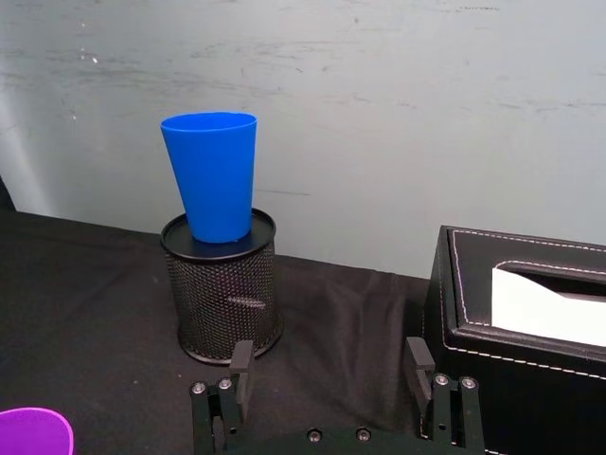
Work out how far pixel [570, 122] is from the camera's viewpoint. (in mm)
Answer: About 559 mm.
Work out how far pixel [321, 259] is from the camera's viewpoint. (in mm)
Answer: About 788 mm.
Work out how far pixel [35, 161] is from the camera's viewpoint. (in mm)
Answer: About 875 mm.
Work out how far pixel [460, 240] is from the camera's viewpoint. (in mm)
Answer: About 266 mm.
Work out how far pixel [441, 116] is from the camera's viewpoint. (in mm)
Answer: About 600 mm.
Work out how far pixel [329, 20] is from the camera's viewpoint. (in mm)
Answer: About 579 mm.
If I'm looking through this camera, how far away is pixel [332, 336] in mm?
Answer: About 313 mm.
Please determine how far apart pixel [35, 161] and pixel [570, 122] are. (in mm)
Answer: About 1085 mm.
